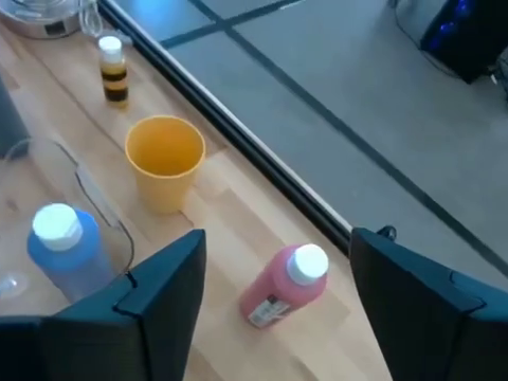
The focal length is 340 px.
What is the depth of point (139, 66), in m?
0.55
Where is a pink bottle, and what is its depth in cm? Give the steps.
Position in the image: (285, 285)
Edges: (270, 261), (298, 308)
Size in pixels = √((298 − 270)² + (308 − 261)²) = 55 px
Physical size ≈ 4.6 cm
Depth = focal length × physical size ÷ size in pixels = 340 × 4.6 ÷ 55 = 28.4 cm
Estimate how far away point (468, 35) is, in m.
2.22
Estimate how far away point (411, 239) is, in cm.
155.9
